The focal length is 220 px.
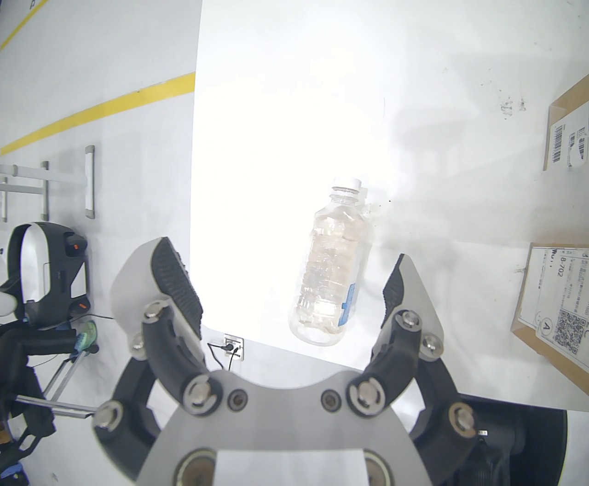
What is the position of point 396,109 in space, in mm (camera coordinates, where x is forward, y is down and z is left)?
(242, -154, -124)

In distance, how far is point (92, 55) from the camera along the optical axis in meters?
1.361

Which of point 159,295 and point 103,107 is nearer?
point 159,295

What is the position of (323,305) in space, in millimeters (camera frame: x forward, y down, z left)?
(286, 79, -48)

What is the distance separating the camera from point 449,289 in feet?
0.770

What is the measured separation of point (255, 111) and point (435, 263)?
0.989 ft

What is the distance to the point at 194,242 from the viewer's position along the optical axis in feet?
1.174

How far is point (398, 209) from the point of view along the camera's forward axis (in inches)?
9.78

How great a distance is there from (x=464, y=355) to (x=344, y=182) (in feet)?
0.782

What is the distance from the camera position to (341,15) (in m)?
0.253

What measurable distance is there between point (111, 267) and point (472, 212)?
5.806ft

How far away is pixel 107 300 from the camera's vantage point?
1419mm

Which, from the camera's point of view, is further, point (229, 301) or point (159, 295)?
point (229, 301)

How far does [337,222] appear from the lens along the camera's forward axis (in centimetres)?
27.4

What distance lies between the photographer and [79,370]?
161.6cm

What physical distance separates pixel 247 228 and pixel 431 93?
273 millimetres

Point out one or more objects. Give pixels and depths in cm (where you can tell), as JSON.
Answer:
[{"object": "white barcode sticker", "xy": [568, 141]}, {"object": "white table", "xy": [276, 92], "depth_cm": 29.0}, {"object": "white cap", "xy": [348, 183], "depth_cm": 25.9}, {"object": "square code", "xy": [569, 332]}]

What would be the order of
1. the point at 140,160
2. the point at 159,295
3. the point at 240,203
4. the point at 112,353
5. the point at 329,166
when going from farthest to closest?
the point at 112,353, the point at 140,160, the point at 240,203, the point at 329,166, the point at 159,295
